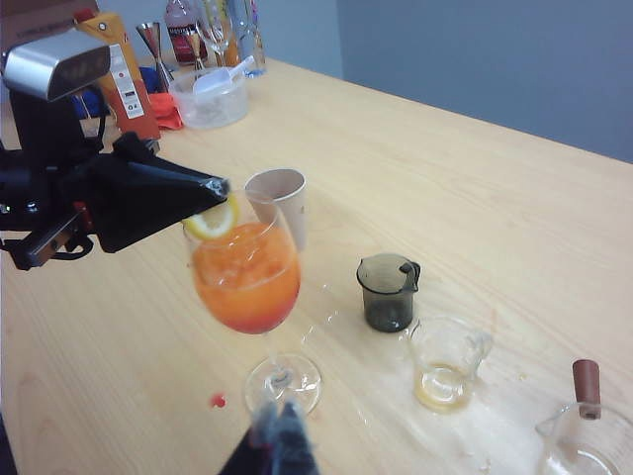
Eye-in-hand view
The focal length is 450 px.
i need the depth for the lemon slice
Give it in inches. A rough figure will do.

12 inches.

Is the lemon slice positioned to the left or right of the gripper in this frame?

Left.

